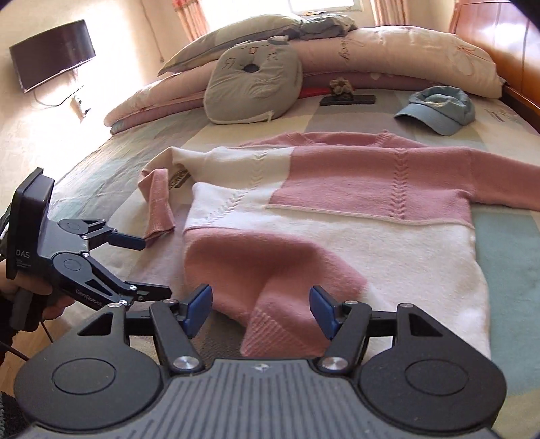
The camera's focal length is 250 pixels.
Pixel x=72, y=135 sits 143 cm from the camera.
Of pixel x=263, y=22 and pixel x=66, y=120, the one nearer the lens is pixel x=263, y=22.
Looking through the camera, pixel x=286, y=49 is about 62 cm away.
From the lens, pixel x=423, y=211 is about 26 cm away.
